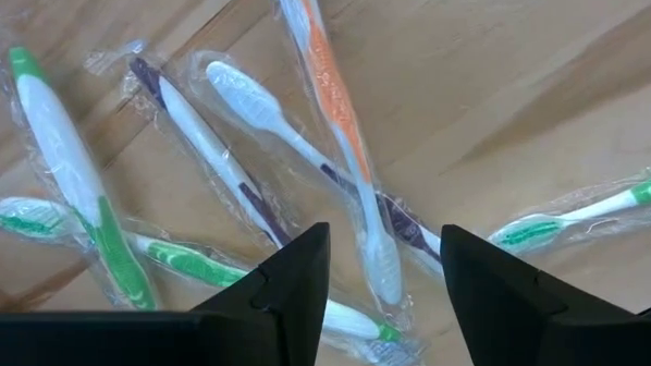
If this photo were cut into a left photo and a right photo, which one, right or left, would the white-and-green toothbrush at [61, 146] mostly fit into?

left

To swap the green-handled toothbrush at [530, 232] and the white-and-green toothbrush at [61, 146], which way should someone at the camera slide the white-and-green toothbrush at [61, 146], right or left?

right

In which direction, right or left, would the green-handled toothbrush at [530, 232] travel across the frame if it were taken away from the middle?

right

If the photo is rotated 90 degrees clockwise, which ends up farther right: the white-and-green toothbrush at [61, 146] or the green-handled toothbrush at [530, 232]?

the white-and-green toothbrush

